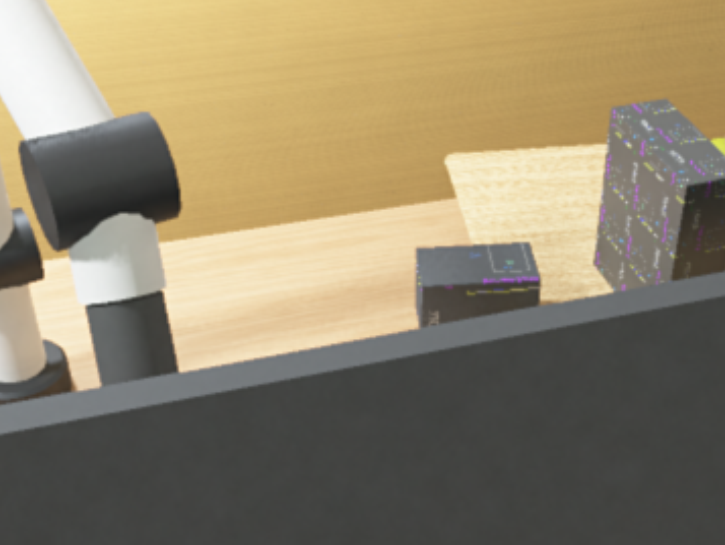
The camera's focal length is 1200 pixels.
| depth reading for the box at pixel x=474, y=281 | 47 inches |
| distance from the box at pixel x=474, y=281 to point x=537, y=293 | 3 inches |
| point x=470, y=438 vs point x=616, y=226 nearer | point x=470, y=438 |
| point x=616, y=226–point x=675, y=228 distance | 5 inches |
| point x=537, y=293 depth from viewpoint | 47 inches |
